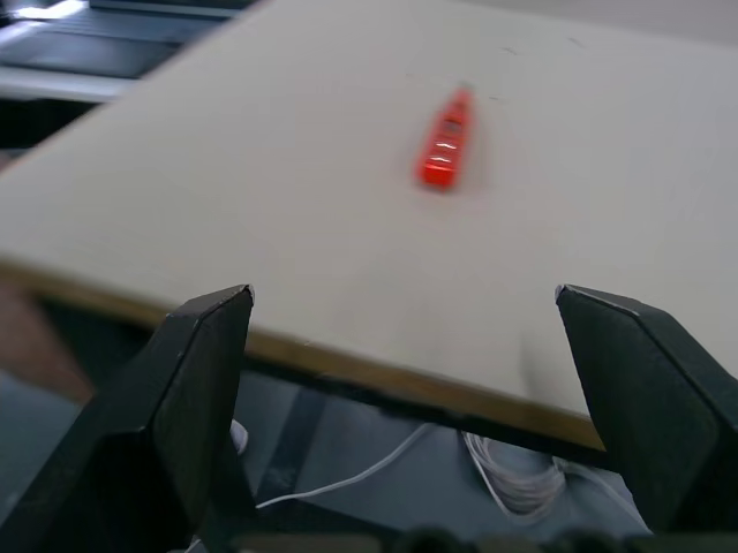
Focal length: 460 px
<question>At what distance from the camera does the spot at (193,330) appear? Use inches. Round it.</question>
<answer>3 inches</answer>
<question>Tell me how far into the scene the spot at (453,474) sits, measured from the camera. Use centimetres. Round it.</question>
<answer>77 centimetres</answer>
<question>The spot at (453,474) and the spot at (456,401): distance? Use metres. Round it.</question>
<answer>0.71 metres</answer>
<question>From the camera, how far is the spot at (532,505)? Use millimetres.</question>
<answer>735 millimetres</answer>
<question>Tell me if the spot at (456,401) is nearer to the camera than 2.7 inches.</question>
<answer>no</answer>
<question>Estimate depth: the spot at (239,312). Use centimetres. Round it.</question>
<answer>10 centimetres</answer>
